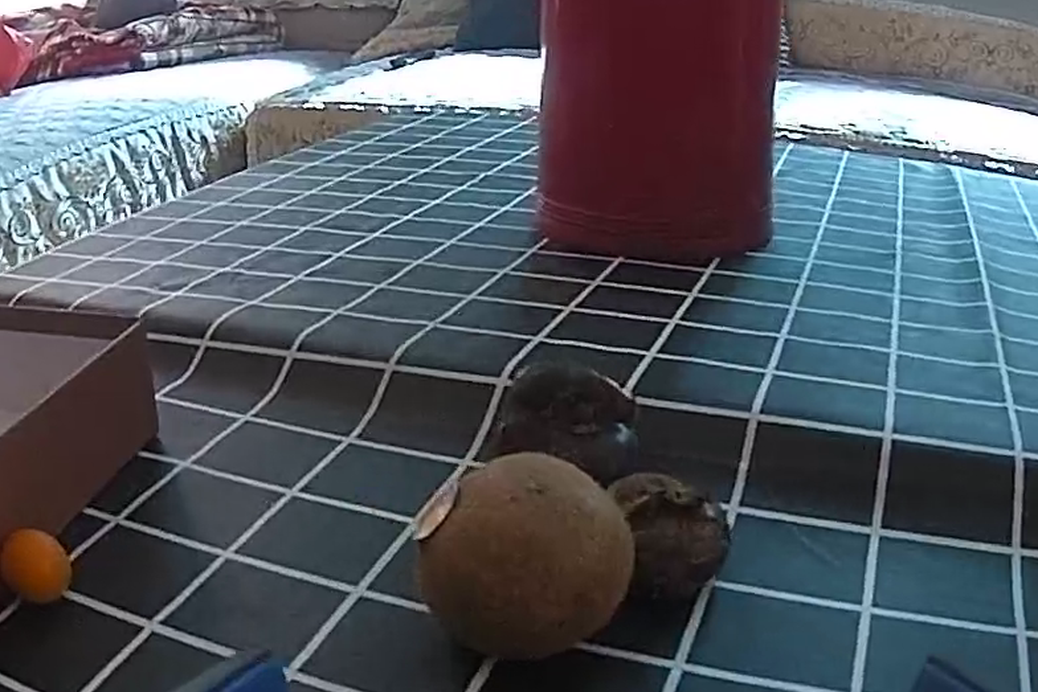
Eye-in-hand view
Q: Can I get the width of the kiwi at (528, 565)? No need to be exact. Say it as you would aloud.
A: Two inches
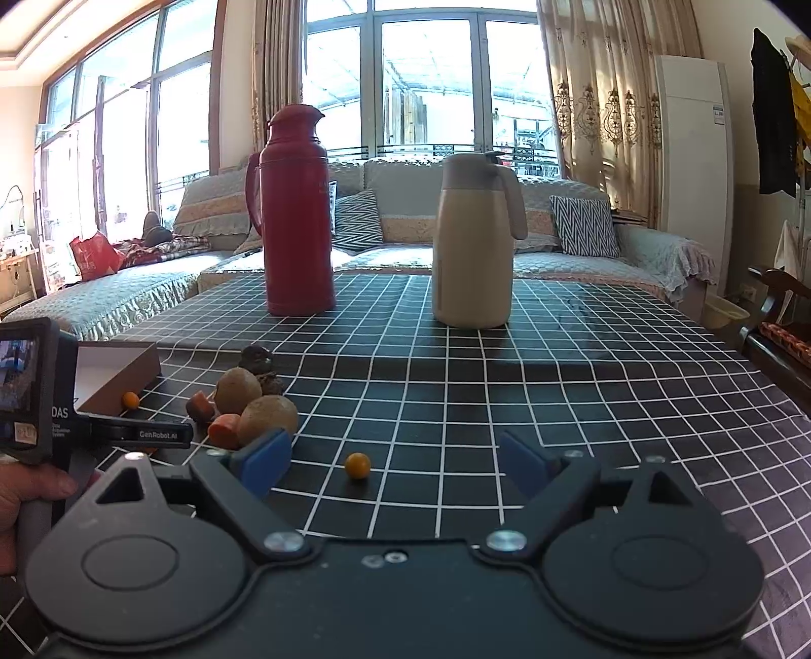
Q: Can I get the width of the cream jug? No need to be exact. Say it as you would aloud.
A: Five inches
